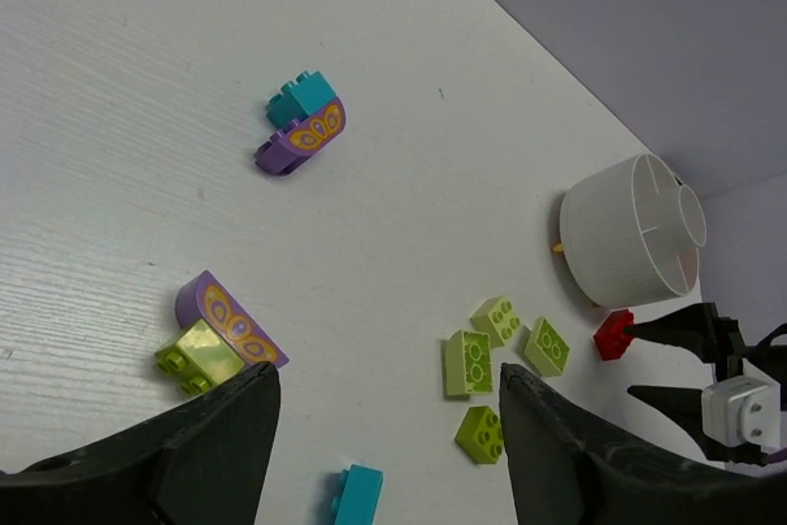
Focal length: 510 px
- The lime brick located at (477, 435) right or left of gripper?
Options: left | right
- right
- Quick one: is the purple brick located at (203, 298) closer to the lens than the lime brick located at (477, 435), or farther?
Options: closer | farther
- closer
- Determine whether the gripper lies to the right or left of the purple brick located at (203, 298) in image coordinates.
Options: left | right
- right
